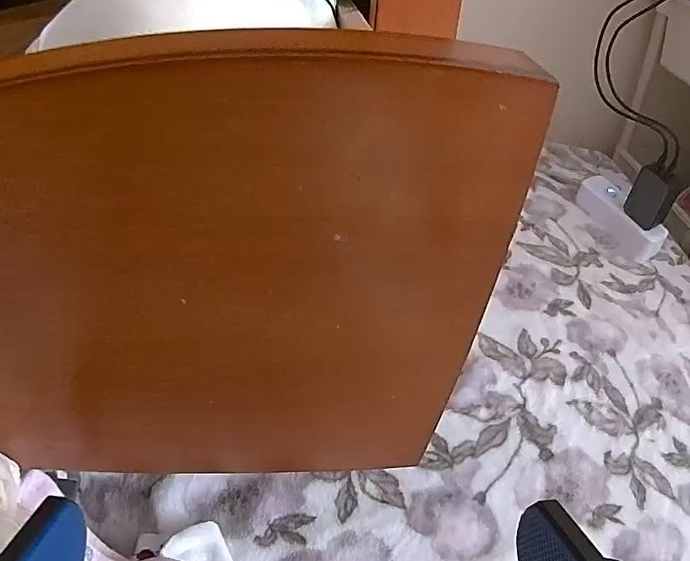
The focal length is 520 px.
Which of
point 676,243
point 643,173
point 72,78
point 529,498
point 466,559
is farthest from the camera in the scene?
point 676,243

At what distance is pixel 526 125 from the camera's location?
9.4cm

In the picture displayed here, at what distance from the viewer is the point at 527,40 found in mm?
594

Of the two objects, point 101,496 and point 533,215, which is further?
point 533,215

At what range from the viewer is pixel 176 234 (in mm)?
103

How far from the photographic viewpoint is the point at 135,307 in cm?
11.4

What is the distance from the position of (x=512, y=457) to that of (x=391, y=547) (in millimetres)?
105

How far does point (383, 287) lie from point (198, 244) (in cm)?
4.2

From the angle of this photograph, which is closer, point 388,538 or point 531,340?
point 388,538

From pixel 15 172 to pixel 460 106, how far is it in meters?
0.086

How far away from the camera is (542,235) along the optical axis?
1.667ft

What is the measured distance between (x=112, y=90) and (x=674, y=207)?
70.2 centimetres

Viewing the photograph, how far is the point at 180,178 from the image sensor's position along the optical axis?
9.4cm

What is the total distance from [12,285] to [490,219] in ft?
0.360

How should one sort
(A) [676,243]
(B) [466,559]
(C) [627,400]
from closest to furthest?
(B) [466,559]
(C) [627,400]
(A) [676,243]

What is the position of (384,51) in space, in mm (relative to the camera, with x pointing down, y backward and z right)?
(-40, -84, 8)

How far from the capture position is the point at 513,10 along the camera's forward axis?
56.7cm

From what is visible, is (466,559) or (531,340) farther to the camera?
(531,340)

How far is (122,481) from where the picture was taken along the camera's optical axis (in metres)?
0.276

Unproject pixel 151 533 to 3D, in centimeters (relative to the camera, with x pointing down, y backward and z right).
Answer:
(14.2, -25.4, -10.9)

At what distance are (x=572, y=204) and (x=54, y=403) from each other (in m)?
0.570

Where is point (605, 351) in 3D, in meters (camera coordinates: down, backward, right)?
(0.053, -0.399, 0.222)

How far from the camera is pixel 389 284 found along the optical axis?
4.65 inches
